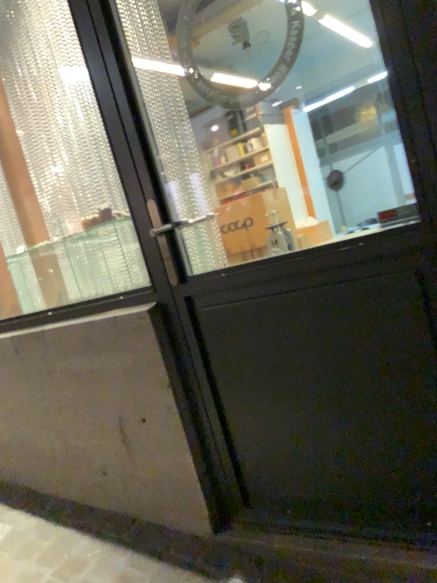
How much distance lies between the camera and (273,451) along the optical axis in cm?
155

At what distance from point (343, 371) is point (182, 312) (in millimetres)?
549

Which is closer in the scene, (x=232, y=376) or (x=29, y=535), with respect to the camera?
(x=232, y=376)

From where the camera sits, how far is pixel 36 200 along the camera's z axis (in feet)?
8.30

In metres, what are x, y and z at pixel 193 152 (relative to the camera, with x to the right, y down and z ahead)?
(-0.10, -0.58, 2.13)

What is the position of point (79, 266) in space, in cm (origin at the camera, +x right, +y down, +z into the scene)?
(-69, -9, 243)

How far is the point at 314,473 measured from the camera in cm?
150

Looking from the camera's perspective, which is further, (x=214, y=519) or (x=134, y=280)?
(x=134, y=280)

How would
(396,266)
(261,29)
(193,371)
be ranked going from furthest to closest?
(193,371) → (261,29) → (396,266)

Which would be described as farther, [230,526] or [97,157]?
[97,157]

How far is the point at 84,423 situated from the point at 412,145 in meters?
1.52

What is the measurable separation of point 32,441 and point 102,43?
1.63 meters

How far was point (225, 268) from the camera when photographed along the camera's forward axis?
1.50 metres

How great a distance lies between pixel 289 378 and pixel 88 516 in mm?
1063

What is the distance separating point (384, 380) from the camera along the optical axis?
131 cm

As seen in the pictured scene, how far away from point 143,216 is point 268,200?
2.32m

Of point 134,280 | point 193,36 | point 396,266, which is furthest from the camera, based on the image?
point 134,280

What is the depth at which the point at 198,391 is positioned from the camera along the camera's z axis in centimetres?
164

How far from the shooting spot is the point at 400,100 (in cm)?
112

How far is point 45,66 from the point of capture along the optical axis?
94.8 inches

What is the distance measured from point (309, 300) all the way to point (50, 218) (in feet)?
5.72

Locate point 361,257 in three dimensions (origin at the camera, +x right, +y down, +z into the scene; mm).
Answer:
(375, -72, 1267)

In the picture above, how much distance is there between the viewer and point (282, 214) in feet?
12.6
